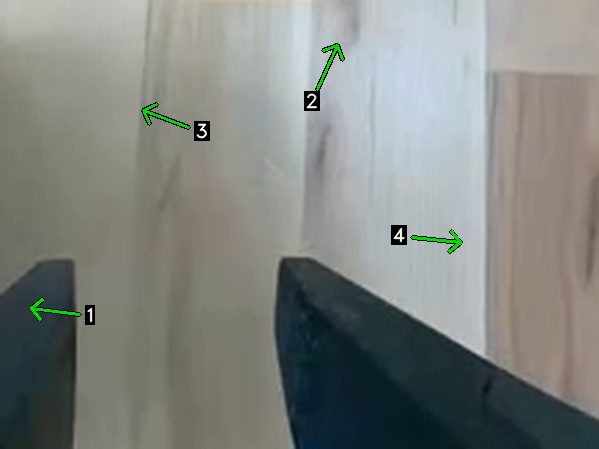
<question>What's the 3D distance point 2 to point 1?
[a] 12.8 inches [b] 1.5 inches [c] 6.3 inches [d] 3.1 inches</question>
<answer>c</answer>
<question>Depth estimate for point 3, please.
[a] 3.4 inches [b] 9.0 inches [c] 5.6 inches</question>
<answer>b</answer>
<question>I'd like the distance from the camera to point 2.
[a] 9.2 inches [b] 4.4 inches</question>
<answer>a</answer>
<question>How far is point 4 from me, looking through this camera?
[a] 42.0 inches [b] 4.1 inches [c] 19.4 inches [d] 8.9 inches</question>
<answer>d</answer>
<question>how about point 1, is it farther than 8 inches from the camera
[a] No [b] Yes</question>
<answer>a</answer>
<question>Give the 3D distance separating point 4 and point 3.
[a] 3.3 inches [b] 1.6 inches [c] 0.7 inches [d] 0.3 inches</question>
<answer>a</answer>
